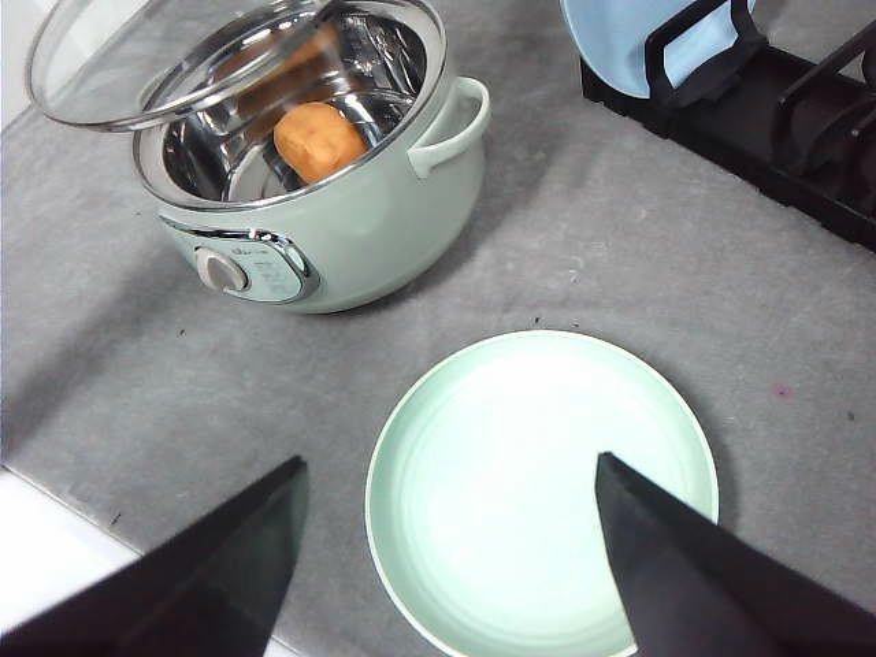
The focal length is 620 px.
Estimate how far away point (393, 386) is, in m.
0.444
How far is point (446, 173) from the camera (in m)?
0.414
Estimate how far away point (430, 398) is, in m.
0.408
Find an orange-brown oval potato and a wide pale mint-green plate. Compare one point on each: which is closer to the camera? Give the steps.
Orange-brown oval potato: at (318, 143), depth ≈ 46.1 cm
Wide pale mint-green plate: at (485, 534), depth ≈ 36.6 cm
Depths: 36.6 < 46.1
Answer: wide pale mint-green plate
